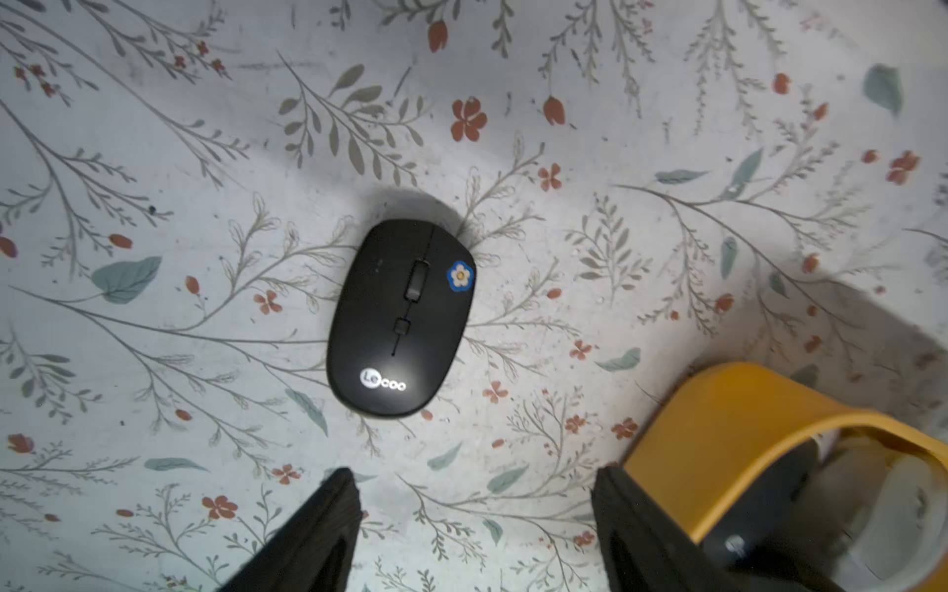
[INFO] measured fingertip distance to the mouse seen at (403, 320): 2.7 inches
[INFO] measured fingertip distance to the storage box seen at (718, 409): 5.9 inches
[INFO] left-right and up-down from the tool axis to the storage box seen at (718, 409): right: 5.0 inches, down: 1.5 inches
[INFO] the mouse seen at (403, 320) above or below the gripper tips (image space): above
